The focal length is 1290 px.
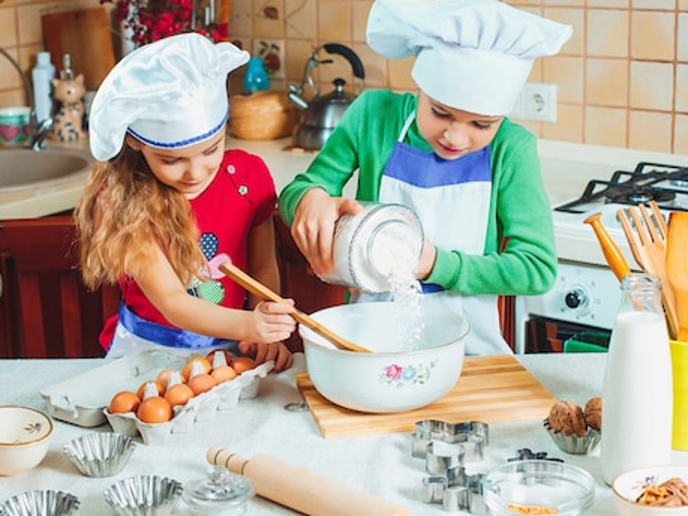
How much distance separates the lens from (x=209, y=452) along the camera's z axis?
57.1 inches

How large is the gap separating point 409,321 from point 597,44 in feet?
4.40

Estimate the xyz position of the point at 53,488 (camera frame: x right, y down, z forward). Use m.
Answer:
(-0.32, 0.26, 1.43)

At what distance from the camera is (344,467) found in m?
1.46

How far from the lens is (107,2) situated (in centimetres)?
326

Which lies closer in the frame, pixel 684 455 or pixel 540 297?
pixel 684 455

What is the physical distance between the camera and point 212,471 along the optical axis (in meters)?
1.42

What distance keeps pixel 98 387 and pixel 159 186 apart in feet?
1.11

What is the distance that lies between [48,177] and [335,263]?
1652 mm

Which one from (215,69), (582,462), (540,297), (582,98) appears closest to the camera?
(582,462)

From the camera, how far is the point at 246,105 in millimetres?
3265

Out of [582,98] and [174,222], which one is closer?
[174,222]

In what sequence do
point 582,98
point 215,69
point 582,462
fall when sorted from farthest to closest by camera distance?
point 582,98
point 215,69
point 582,462

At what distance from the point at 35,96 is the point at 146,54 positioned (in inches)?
67.3

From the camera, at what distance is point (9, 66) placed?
3.33 m

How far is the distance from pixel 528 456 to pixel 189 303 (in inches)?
22.1

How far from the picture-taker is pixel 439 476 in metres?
1.42

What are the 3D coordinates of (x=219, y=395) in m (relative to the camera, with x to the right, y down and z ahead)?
(-0.15, 0.17, 1.58)

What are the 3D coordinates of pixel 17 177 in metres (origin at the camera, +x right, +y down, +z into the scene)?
(-0.82, -0.20, 3.21)

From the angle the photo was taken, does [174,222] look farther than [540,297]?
No

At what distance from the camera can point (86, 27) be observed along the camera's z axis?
3423 millimetres

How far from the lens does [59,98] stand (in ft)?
10.8

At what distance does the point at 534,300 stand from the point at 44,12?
1.64 meters
